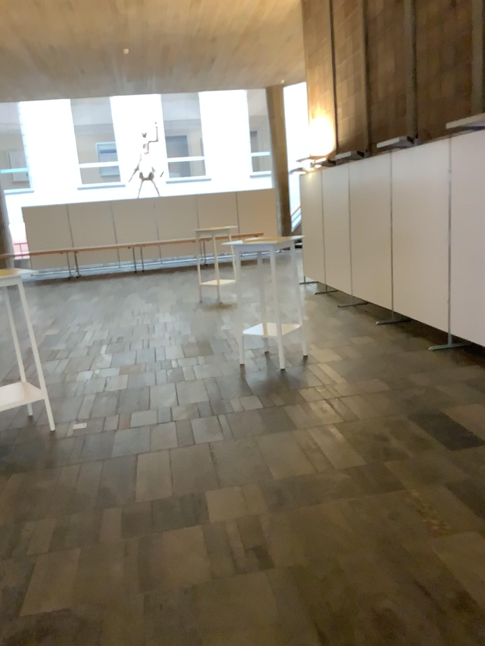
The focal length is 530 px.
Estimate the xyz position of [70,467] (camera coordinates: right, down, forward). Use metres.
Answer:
(-1.07, 0.91, 3.32)

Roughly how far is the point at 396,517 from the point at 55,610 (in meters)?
1.54

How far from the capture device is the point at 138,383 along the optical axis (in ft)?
15.6

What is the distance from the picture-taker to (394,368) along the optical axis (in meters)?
4.58

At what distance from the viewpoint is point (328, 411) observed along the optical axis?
383 cm

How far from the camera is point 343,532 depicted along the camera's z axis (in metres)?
2.44

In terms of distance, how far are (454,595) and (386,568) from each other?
0.28 meters

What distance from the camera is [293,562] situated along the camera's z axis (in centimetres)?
227

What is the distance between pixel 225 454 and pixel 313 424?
0.69m

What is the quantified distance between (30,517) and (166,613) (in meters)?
1.11

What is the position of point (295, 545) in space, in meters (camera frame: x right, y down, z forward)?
(0.23, 1.00, 2.38)

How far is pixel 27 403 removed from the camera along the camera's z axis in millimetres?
3947

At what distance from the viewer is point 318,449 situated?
327 cm

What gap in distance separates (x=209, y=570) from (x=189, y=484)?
746mm

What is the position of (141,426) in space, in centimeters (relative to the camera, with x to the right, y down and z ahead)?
(-74, 76, 385)

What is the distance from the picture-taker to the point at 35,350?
13.6ft

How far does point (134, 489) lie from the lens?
297 cm

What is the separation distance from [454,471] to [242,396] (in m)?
1.84
